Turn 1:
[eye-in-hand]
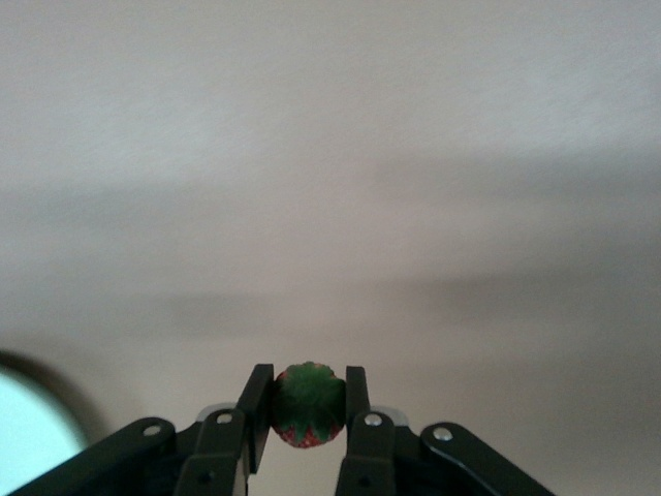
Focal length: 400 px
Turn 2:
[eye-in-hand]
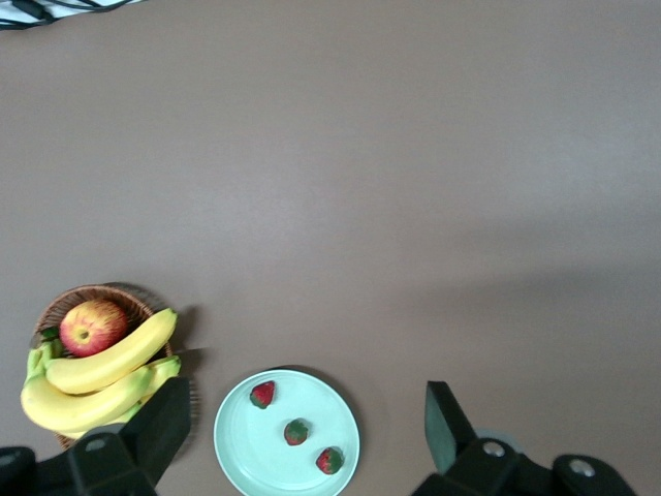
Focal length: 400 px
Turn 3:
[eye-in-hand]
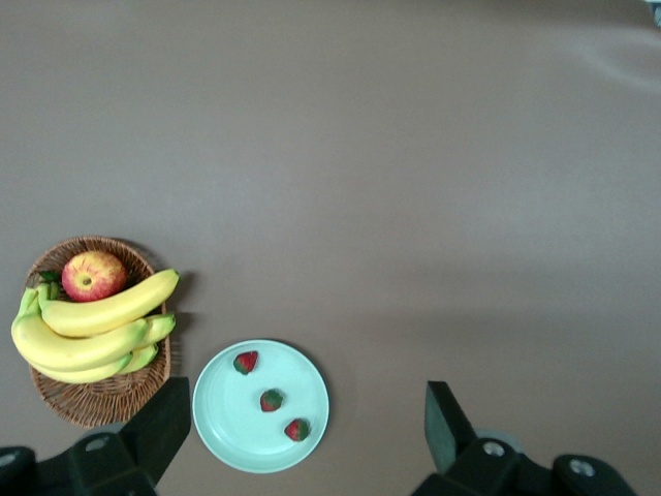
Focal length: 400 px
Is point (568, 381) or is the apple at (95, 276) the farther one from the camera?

point (568, 381)

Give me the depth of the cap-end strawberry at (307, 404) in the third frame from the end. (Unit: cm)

14.2

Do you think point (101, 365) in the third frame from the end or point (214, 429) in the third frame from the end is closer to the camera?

point (214, 429) in the third frame from the end

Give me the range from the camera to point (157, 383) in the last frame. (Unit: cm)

58.0

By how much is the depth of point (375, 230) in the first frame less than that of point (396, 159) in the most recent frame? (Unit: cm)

30.2

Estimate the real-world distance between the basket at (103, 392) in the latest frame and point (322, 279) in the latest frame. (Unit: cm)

36.8

